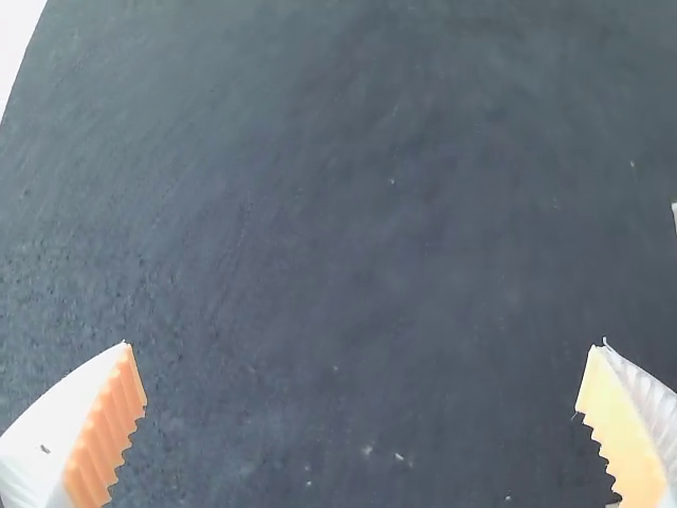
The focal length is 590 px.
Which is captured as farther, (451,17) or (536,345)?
(451,17)

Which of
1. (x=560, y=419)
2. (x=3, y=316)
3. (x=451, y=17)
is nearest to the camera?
(x=560, y=419)

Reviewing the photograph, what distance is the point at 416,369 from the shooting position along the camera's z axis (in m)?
0.312

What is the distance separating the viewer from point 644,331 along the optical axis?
12.48 inches

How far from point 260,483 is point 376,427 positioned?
0.227ft

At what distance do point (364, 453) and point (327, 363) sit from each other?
0.054 meters

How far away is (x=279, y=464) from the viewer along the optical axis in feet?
0.956

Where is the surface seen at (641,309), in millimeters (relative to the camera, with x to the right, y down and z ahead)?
(170, 28, 322)

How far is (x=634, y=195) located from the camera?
355 mm

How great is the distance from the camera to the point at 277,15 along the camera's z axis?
0.427 meters

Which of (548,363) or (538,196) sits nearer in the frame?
(548,363)

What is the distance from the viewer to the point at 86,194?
0.362 meters

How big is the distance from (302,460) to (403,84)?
0.258m

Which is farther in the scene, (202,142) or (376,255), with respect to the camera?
(202,142)

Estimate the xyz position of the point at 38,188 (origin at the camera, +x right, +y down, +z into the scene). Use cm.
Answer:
(-24.2, -5.6, 36.6)

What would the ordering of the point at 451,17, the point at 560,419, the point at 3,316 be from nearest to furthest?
the point at 560,419 → the point at 3,316 → the point at 451,17

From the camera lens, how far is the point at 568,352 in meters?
0.313

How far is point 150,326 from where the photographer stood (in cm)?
32.3

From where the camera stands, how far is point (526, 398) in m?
0.303

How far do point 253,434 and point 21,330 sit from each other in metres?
0.176

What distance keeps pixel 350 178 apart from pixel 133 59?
0.218 m

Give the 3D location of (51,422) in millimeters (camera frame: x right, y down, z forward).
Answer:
(-62, 31, 96)

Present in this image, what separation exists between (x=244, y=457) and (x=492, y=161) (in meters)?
0.236
